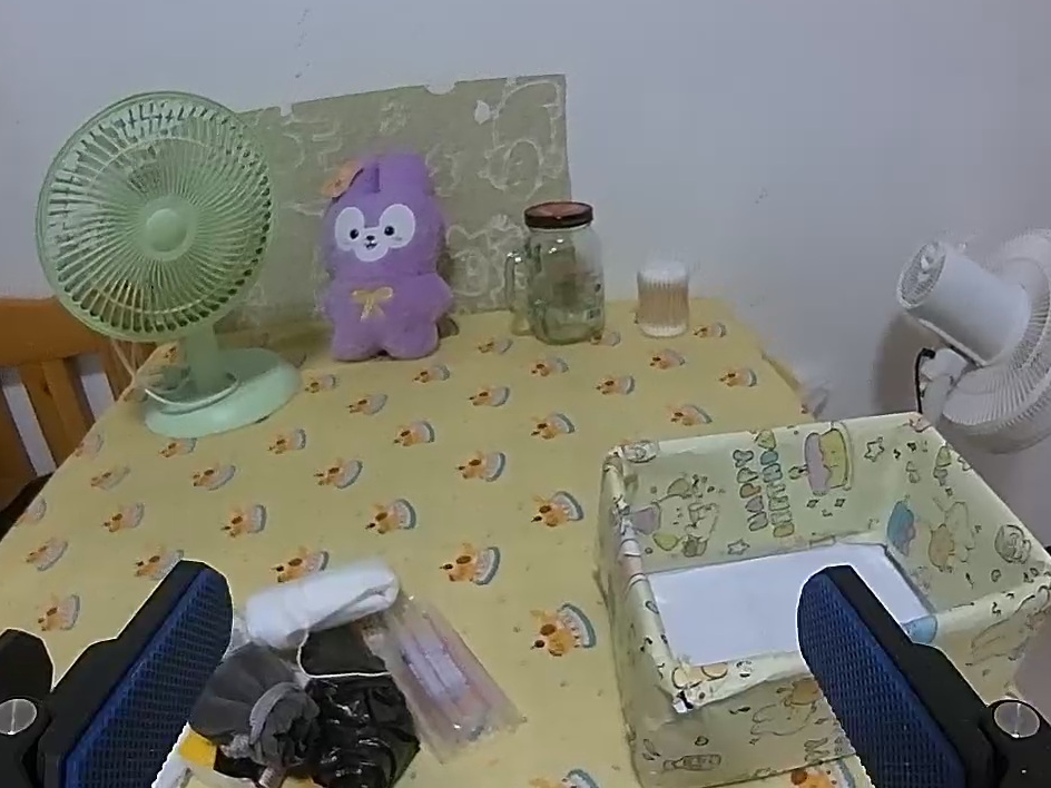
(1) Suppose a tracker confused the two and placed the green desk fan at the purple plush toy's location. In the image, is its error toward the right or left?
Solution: right
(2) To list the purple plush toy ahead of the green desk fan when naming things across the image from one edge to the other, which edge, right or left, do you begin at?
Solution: right
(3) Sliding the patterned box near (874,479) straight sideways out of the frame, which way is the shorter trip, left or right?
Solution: right
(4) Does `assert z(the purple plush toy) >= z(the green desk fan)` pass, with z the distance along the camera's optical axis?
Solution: yes
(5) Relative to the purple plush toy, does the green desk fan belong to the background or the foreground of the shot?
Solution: the foreground
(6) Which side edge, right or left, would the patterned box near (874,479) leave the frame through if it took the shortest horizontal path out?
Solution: right
